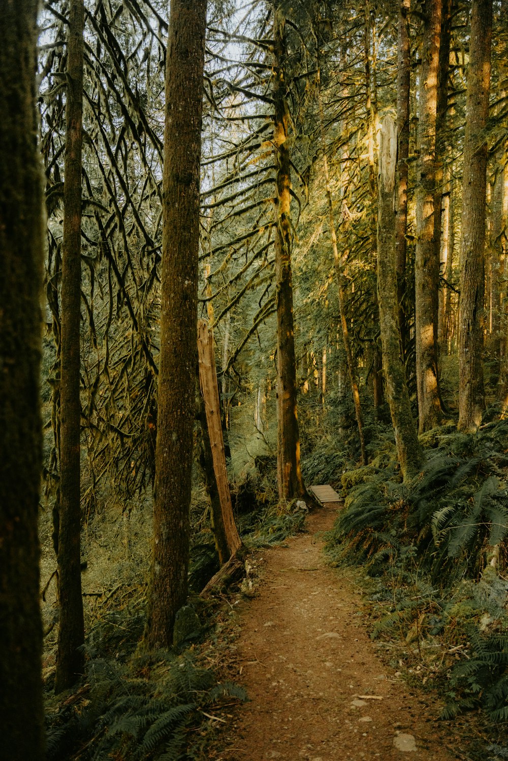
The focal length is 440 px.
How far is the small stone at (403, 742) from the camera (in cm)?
290.4
